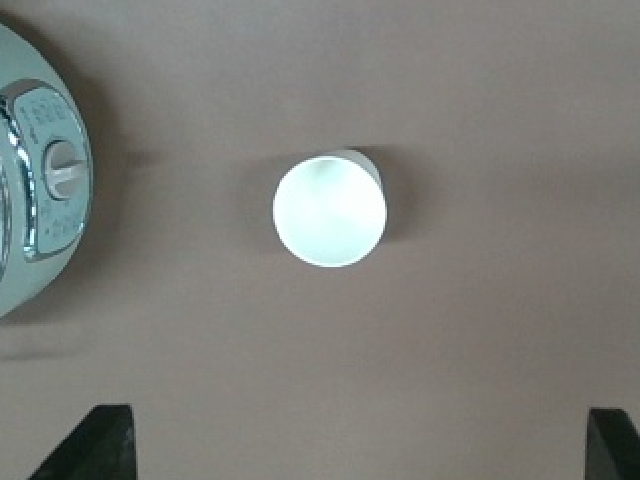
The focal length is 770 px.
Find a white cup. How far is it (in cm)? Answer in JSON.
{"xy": [330, 200], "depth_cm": 51.3}
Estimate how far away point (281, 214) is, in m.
0.518
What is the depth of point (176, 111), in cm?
59.3
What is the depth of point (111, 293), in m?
0.625
